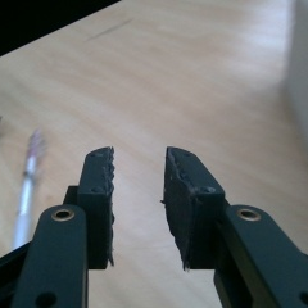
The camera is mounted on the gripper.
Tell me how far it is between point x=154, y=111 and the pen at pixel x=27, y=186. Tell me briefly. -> Close to 0.141 m.
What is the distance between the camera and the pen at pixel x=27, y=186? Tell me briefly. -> Roughly 0.213 m from the viewpoint.
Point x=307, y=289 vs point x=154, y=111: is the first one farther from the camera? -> no
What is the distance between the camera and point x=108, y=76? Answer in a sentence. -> I'd estimate 0.328 m.
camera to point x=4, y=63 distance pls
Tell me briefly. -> Looks like 0.364 m.
